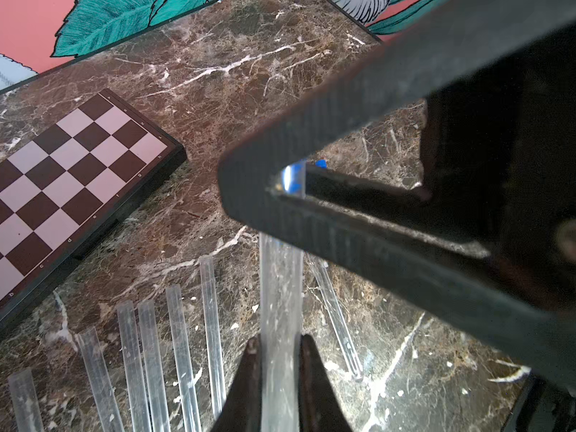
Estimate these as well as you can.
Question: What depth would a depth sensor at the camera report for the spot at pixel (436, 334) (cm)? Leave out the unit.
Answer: 29.9

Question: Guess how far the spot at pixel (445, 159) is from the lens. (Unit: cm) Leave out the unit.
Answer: 8.0

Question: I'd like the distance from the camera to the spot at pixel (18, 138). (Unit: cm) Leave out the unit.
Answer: 30.2

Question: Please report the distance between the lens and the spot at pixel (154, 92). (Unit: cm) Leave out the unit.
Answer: 36.0

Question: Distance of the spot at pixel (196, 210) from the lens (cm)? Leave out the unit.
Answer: 30.6

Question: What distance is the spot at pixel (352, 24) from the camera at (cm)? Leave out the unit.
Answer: 48.4

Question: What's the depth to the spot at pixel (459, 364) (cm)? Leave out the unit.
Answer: 29.1

